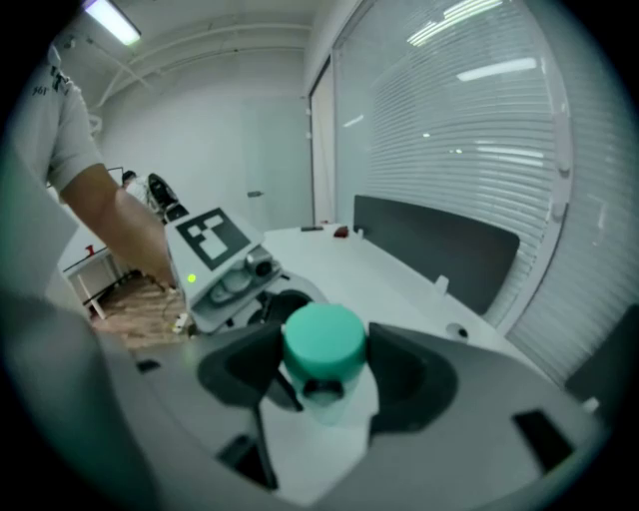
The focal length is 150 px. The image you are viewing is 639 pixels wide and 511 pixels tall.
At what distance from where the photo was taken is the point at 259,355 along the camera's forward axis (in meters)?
0.064

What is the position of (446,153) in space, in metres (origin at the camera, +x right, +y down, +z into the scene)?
(0.395, -0.309, 0.344)

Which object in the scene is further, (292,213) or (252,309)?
(292,213)

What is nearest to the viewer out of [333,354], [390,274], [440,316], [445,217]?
[333,354]

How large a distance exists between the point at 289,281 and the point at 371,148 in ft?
2.741

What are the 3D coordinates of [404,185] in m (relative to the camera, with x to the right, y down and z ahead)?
(0.342, -0.271, 0.548)

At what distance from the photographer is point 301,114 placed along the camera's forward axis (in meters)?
1.650

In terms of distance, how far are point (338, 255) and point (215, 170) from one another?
216.9cm

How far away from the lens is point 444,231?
38.3cm

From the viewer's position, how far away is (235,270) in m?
0.129

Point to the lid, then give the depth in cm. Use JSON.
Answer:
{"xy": [322, 339], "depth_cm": 7.8}

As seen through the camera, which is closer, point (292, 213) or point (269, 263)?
point (269, 263)

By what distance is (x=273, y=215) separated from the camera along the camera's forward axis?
2.109 metres

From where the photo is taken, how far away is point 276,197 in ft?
6.628

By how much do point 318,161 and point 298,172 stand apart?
0.440m

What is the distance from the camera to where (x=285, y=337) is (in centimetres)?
8.0

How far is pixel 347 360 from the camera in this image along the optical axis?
0.229 feet

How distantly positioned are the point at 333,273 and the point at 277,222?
1.827m
